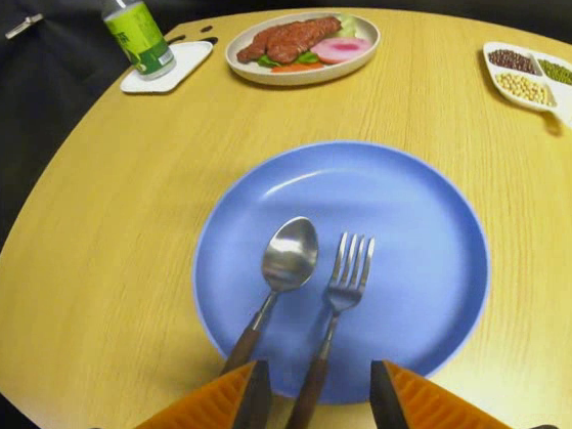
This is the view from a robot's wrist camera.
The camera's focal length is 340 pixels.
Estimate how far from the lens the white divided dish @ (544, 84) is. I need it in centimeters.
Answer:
29.5 centimeters or so.
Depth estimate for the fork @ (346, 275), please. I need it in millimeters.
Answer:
Estimated at 229 millimeters.
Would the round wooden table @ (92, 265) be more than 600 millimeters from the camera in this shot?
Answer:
No
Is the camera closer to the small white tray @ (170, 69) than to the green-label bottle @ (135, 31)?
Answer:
No
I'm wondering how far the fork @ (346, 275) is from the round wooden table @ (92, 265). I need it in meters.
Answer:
0.246 meters or so.
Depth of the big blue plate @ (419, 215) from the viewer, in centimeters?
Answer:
Close to 24.1 centimeters.
